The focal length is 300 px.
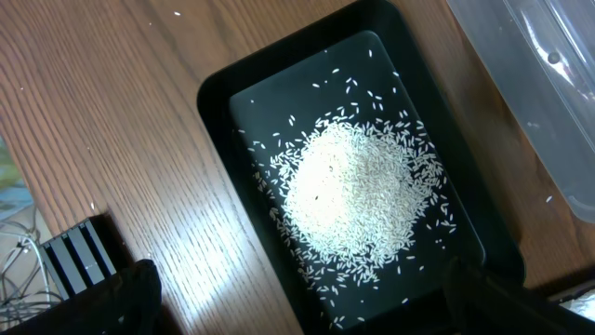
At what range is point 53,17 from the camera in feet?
0.998

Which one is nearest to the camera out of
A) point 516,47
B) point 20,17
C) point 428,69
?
point 428,69

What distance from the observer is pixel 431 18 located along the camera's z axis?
281mm

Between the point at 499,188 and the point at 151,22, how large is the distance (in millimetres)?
371

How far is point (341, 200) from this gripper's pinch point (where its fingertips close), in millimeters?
192

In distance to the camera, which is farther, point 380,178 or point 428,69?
point 380,178

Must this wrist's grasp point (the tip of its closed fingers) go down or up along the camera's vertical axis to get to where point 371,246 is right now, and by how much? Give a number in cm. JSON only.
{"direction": "down", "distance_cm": 3.9}

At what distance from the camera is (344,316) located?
284mm

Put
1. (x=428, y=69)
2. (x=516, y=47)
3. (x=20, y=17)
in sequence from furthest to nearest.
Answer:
(x=20, y=17), (x=516, y=47), (x=428, y=69)

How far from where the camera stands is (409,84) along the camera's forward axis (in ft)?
0.901

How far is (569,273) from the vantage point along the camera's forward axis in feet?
0.898

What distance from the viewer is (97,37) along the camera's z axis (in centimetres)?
30.1

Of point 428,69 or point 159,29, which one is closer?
point 428,69

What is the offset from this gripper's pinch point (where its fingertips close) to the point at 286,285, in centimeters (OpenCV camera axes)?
(-1.1, 6.9, 16.9)

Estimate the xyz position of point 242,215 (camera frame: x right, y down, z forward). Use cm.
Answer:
(-5.6, 4.5, 29.1)

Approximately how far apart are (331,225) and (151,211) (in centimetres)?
17.7

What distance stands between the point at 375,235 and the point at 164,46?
27.5 cm

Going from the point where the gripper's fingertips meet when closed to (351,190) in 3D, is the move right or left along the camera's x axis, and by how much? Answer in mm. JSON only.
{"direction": "right", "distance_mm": 49}

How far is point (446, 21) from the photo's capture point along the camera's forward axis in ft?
0.919

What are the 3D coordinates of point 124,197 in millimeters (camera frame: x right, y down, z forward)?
(-175, 29, 299)

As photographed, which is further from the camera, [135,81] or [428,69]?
[135,81]

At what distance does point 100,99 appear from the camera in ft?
0.986

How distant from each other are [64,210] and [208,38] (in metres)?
0.226

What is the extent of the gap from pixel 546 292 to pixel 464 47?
0.782 feet

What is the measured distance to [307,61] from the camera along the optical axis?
11.19 inches

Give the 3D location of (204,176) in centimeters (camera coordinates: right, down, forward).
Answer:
(-9.3, 0.8, 29.3)

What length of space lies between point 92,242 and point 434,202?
0.324m
